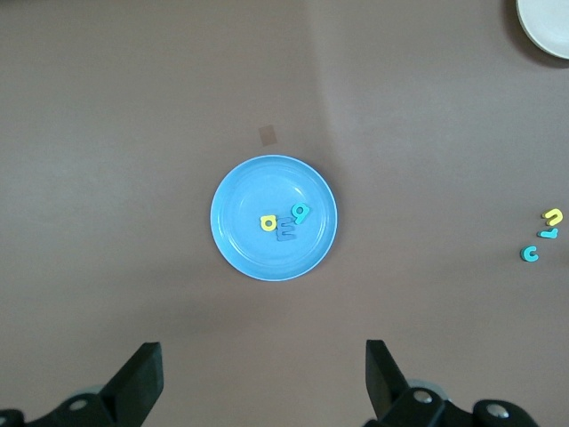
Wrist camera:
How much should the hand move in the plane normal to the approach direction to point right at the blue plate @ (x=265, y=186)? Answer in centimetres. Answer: 2.5 cm left, then 7.7 cm up
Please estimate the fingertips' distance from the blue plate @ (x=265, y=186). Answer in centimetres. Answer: About 40.6 cm
